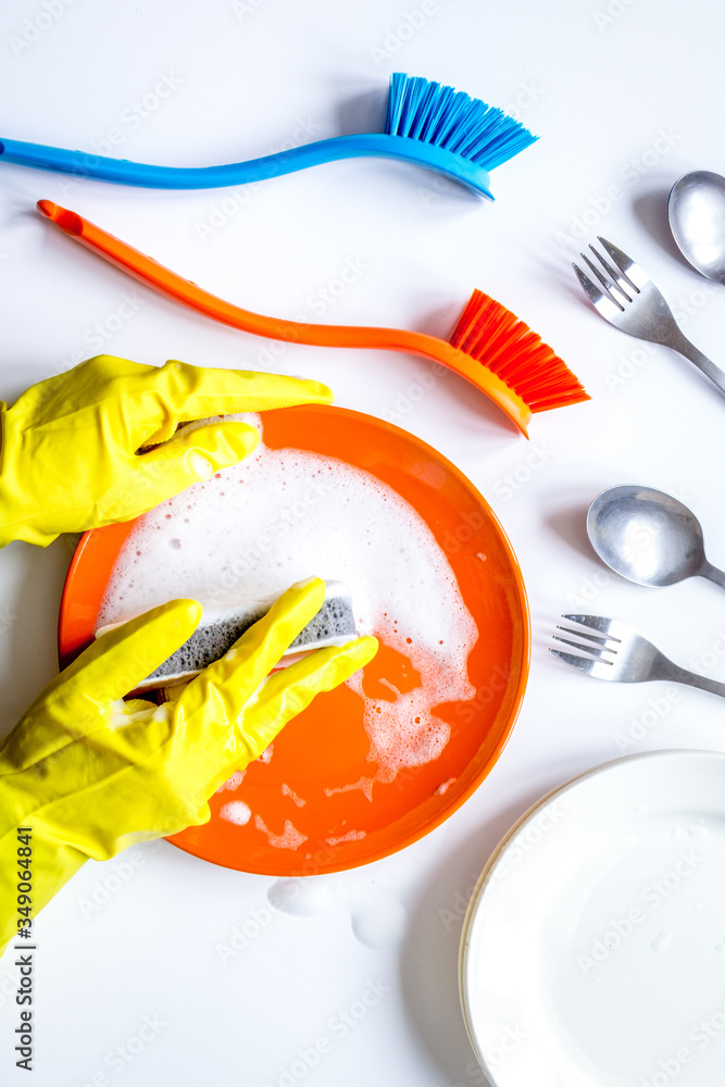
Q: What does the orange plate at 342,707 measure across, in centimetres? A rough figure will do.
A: My estimate is 21 centimetres.
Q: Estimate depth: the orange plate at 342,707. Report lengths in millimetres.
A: I'd estimate 409 millimetres.
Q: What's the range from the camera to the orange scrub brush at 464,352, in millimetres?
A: It's 408 millimetres away.
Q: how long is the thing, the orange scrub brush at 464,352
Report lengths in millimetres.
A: About 259 millimetres, I think.
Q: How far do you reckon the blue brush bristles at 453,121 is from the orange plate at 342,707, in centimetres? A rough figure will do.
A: Just about 27 centimetres.
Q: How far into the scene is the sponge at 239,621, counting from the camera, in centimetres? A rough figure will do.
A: The sponge at 239,621 sits about 39 centimetres away.
